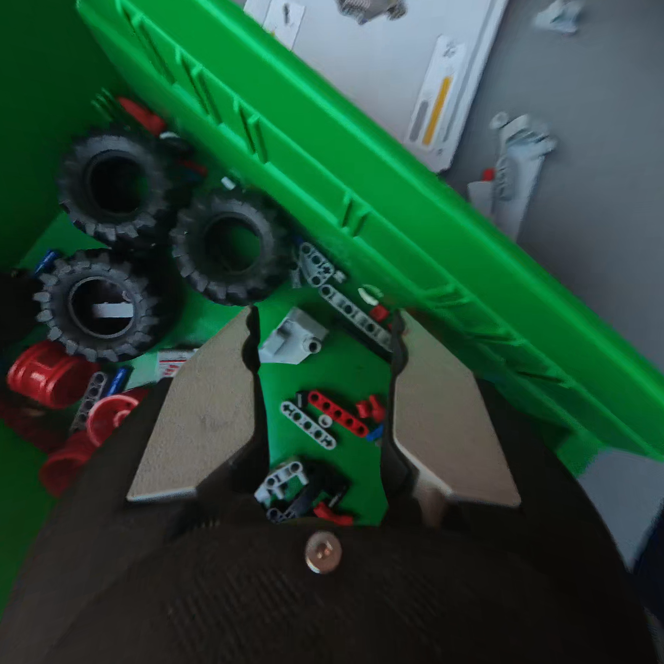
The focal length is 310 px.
which one is more distant the green bin @ (317, 149) or the partly built grey assembly @ (515, 157)
partly built grey assembly
whether point (158, 215) is farther from the viewer than the grey beam @ (307, 425)
Yes or no?
no
What is the depth value of point (390, 414)? (Unit: metres)
0.079
Distance from camera to point (167, 314): does it exceed 0.3 m? Yes or no?
no
Report the depth value at the red beam @ (337, 412). (Unit: metres)
0.174
camera to point (214, 144) distance pls
(Unit: metres)
0.143
